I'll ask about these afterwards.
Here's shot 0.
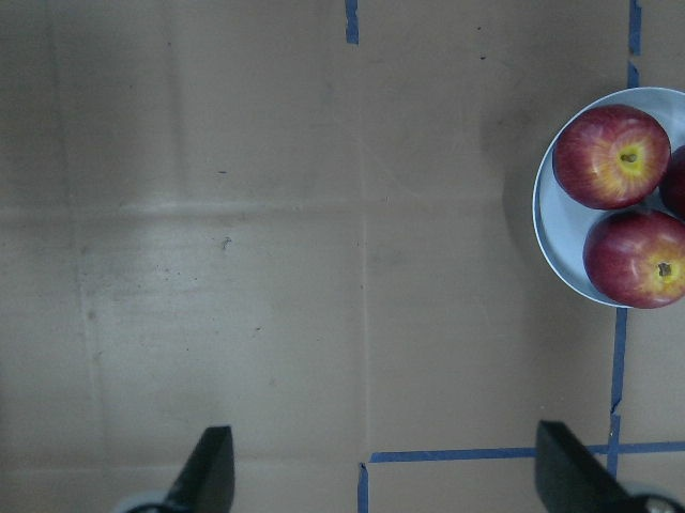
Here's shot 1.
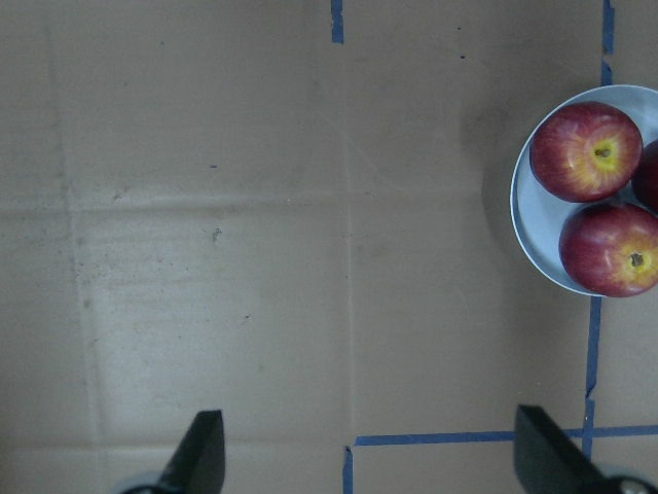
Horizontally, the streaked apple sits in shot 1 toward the right.
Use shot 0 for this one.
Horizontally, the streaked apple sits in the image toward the right.
